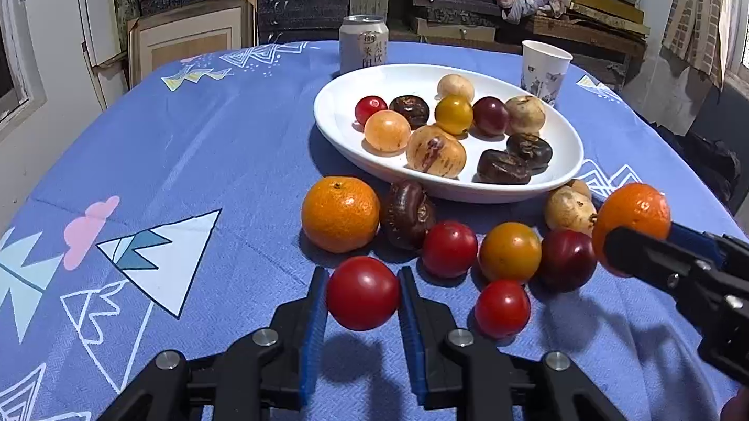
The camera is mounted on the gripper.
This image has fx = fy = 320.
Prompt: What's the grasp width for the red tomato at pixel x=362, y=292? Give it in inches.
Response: 1.0 inches.

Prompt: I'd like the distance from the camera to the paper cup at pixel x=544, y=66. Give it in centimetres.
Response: 33.8 centimetres.

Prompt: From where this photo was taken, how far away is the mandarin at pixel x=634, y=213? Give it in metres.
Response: 0.102 metres.

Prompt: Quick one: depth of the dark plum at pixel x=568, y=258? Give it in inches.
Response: 6.0 inches.

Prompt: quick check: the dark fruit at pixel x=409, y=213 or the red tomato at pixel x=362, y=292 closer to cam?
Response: The red tomato.

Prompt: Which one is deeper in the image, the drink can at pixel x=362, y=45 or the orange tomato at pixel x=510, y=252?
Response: The drink can.

